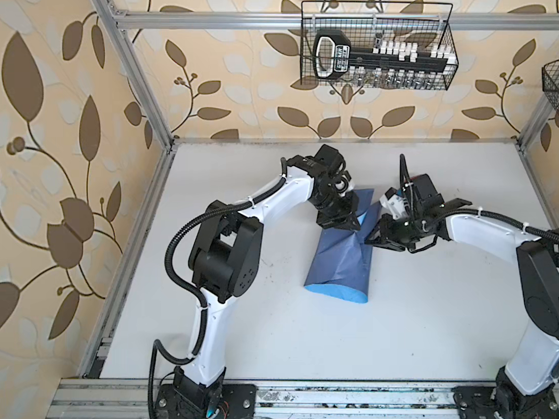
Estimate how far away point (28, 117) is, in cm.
69.6
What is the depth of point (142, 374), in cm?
77.6
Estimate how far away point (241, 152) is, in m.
1.250
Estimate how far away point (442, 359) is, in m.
0.816
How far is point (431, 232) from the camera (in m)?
0.707
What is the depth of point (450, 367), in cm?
81.1
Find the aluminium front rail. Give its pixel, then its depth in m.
(77, 406), 0.764 m
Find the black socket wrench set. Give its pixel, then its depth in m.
(389, 64), 0.847 m
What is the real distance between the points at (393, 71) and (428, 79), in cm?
8.8
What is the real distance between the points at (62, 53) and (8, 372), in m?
0.615
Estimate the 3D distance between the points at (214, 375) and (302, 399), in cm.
21.5
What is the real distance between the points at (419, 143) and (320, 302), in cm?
61.6
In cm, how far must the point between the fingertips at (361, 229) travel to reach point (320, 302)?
19.6
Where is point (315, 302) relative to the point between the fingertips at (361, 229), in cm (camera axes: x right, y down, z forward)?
-11.0, 16.7, -3.3
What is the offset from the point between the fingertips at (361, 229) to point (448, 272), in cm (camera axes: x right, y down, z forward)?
21.1, 10.4, -0.4
